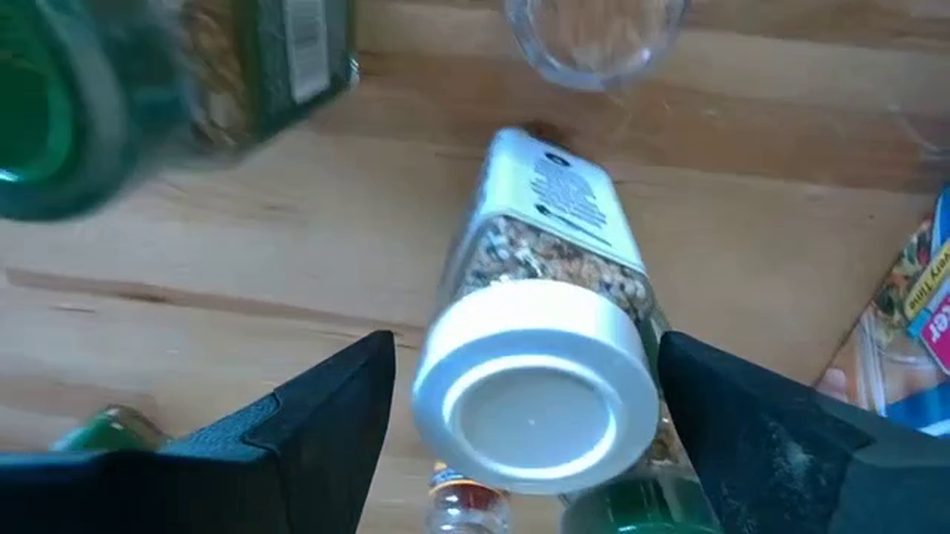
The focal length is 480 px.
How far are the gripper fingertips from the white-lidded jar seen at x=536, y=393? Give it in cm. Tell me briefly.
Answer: About 2.7 centimeters straight-line.
